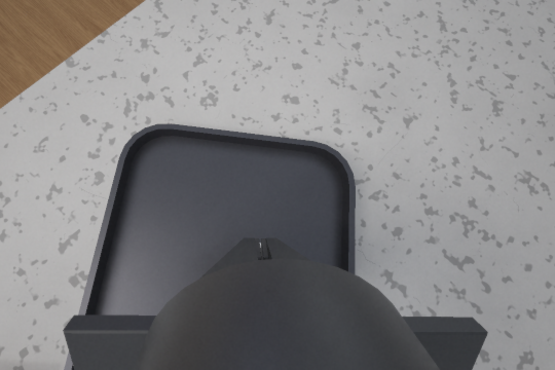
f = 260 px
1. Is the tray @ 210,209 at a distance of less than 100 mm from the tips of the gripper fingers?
yes
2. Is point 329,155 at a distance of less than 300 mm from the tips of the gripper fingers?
yes
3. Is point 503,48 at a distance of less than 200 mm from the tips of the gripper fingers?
no
